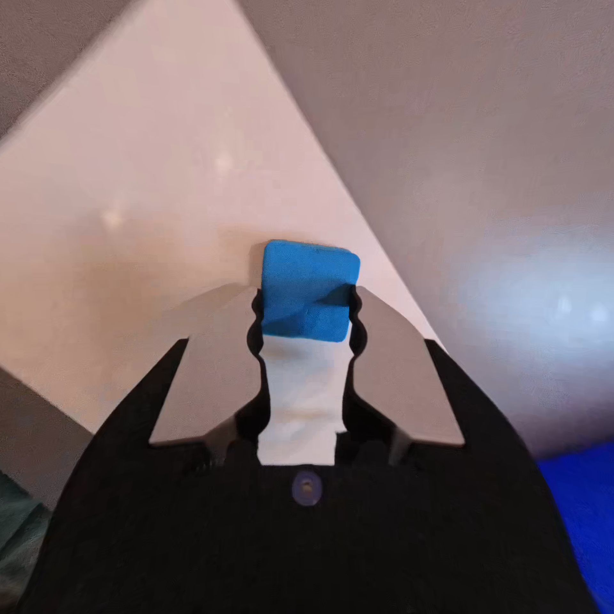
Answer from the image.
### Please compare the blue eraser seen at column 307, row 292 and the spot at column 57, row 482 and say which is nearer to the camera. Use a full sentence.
Of the spot at column 57, row 482 and the blue eraser seen at column 307, row 292, the one nearer the lens is the blue eraser seen at column 307, row 292.

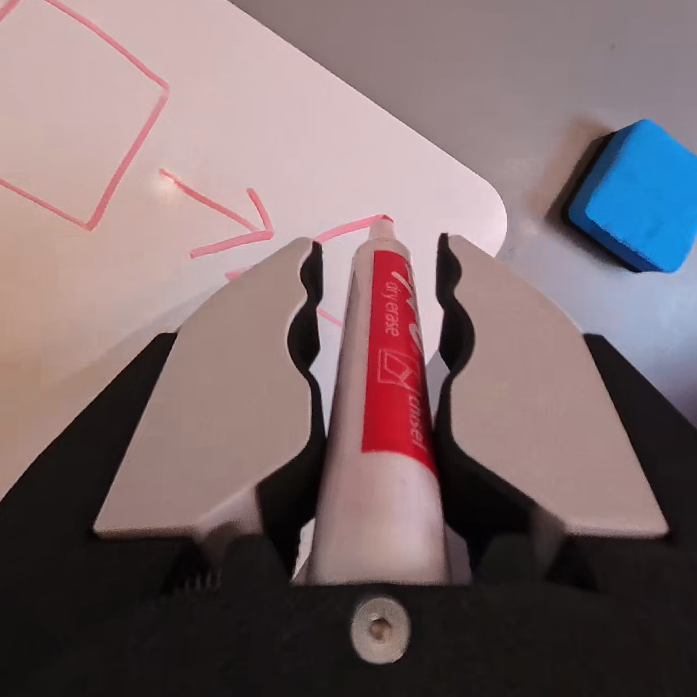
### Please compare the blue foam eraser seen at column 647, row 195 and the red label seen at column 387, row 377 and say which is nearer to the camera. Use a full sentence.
Of the red label seen at column 387, row 377 and the blue foam eraser seen at column 647, row 195, the one nearer the lens is the red label.

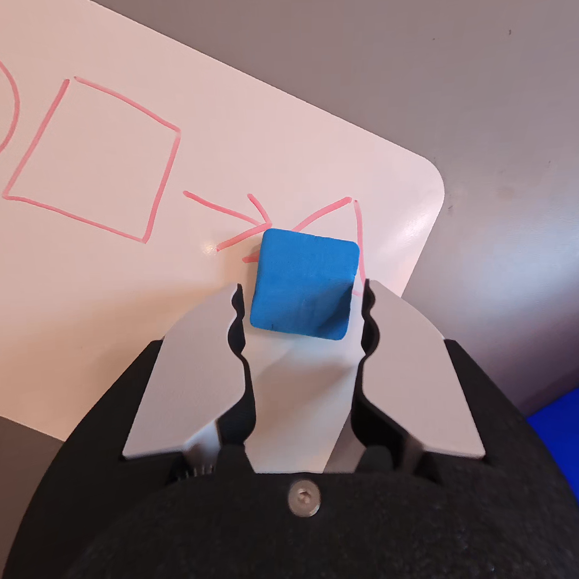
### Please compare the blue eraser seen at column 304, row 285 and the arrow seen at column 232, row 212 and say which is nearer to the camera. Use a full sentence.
Of the arrow seen at column 232, row 212 and the blue eraser seen at column 304, row 285, the one nearer the lens is the blue eraser.

